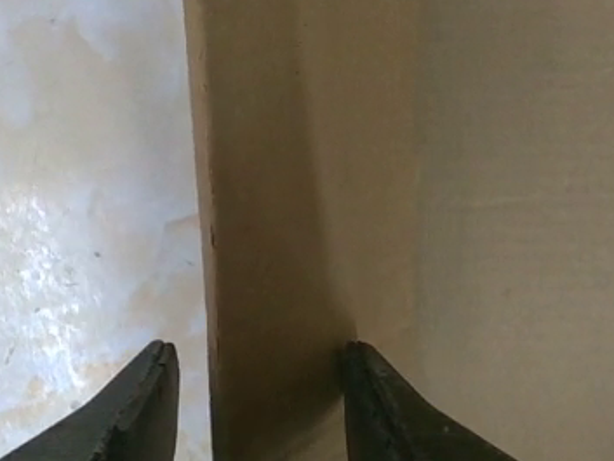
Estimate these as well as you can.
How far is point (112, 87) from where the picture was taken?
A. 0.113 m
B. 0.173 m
B.
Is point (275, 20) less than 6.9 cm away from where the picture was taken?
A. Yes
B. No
B.
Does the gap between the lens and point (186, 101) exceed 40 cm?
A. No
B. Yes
A.
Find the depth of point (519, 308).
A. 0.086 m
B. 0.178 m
B.
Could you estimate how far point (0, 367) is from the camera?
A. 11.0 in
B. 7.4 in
B.
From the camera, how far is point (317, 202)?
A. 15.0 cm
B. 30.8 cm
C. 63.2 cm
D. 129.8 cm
A.
